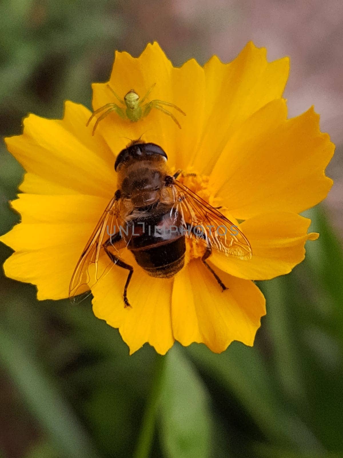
Find the true width of the hoverfly. Answer: 0.014 m
So how far is the hoverfly at (154, 222) from the green crab spider at (133, 107)? Answer: 0.012 m
